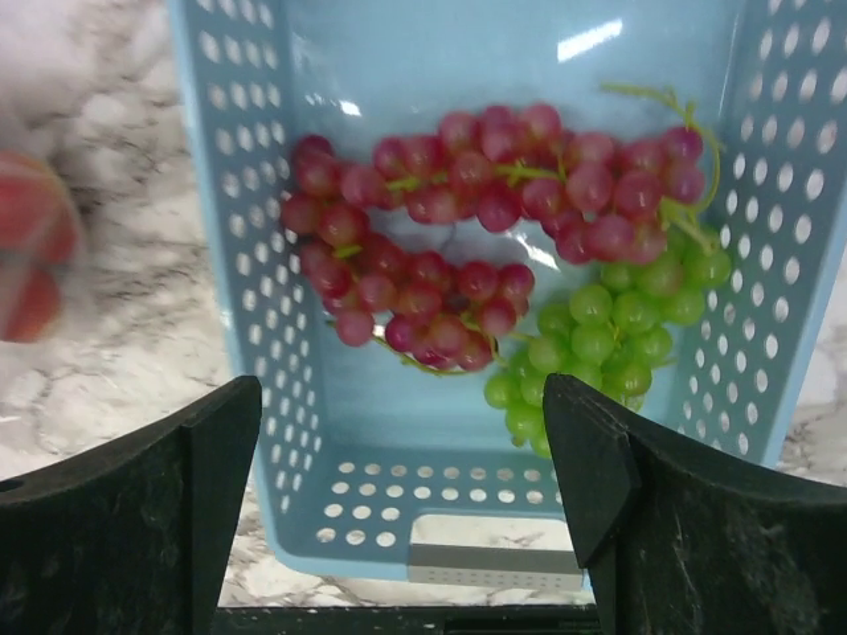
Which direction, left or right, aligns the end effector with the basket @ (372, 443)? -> left
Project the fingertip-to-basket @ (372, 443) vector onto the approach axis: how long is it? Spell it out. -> fifty-nine millimetres
